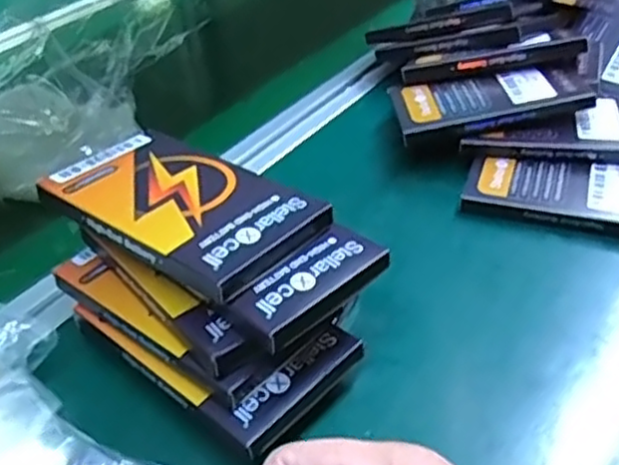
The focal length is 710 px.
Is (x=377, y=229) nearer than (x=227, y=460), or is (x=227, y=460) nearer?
(x=227, y=460)

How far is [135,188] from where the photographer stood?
1.198ft

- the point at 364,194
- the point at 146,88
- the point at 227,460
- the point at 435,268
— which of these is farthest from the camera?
the point at 146,88

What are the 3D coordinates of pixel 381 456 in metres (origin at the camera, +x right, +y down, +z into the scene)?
(0.022, 0.069, 0.216)

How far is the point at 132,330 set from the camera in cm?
35.3

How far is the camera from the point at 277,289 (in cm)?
31.9

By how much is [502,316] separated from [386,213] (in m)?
0.123

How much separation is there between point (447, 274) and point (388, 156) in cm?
14.0

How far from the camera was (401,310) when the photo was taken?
40.6 cm

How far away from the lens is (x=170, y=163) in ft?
1.263

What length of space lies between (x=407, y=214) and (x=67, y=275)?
0.725 ft

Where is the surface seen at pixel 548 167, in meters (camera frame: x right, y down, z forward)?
(0.165, -0.045, 0.479)

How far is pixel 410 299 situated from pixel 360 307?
0.030 meters

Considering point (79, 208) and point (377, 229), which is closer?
point (79, 208)

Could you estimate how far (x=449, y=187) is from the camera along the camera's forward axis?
48.1 cm

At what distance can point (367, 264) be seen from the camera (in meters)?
0.337

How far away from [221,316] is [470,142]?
24.7 cm

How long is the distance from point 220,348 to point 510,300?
0.182m

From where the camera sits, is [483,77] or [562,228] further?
[483,77]

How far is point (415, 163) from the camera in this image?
50.9 cm

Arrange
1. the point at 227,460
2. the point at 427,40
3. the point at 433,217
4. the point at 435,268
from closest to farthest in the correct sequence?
1. the point at 227,460
2. the point at 435,268
3. the point at 433,217
4. the point at 427,40

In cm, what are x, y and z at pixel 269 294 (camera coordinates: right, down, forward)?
(-1.8, 2.8, 31.7)

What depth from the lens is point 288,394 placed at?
329 mm
